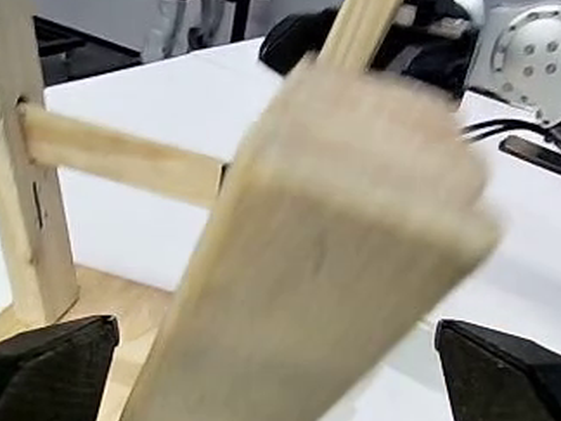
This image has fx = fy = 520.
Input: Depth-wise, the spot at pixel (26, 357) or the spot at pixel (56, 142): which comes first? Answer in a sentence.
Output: Comparing the spot at pixel (26, 357) and the spot at pixel (56, 142), the smaller distance from the camera belongs to the spot at pixel (26, 357).
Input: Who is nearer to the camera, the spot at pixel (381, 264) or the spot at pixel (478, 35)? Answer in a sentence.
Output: In the depth comparison of the spot at pixel (381, 264) and the spot at pixel (478, 35), the closer one is the spot at pixel (381, 264).
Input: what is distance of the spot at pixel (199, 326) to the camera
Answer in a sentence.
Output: The depth at the spot at pixel (199, 326) is 7.8 centimetres.
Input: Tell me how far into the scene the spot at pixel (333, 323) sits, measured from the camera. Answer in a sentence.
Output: The distance between the lens and the spot at pixel (333, 323) is 7.5 centimetres.
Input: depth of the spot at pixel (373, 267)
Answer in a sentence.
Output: The spot at pixel (373, 267) lies at roughly 7.0 centimetres from the camera.
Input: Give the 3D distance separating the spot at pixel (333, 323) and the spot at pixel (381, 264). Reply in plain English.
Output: Straight-line distance, the spot at pixel (333, 323) to the spot at pixel (381, 264): 1.2 centimetres.
